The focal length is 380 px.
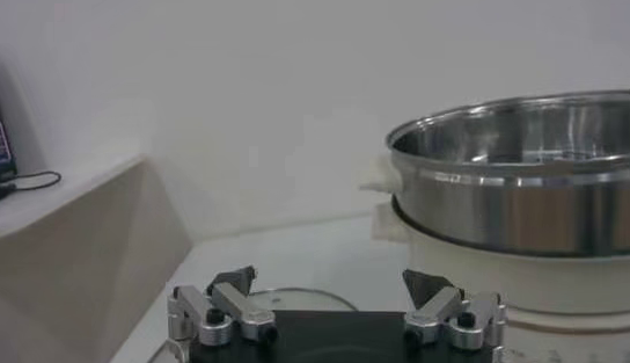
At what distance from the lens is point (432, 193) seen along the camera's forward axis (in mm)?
338

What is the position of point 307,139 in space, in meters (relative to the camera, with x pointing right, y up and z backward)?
(-0.015, 0.081, -0.745)

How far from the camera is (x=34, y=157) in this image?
799mm

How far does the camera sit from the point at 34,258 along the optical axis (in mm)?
869

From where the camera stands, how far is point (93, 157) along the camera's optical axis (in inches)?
31.00

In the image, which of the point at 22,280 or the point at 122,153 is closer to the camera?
the point at 122,153

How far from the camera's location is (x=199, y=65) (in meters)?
0.723

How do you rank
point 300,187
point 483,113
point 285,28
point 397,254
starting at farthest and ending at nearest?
1. point 300,187
2. point 285,28
3. point 397,254
4. point 483,113

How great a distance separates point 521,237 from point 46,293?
1.022m

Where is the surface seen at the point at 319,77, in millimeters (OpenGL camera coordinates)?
(8, 194, -711)

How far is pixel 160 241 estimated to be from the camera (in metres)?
0.832

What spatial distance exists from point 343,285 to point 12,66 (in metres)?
0.775

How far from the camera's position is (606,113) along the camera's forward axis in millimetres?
428

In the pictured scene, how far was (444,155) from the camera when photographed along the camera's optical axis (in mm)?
503

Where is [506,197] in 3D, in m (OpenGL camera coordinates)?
(0.146, -0.012, -0.288)

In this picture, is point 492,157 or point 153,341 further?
point 153,341

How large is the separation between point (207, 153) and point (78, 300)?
497 mm

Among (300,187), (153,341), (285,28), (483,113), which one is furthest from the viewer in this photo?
(300,187)

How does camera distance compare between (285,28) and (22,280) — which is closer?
(285,28)

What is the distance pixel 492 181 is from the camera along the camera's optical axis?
290 millimetres

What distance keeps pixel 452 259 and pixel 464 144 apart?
213 mm

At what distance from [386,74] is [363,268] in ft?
1.153

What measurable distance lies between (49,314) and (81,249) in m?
0.213
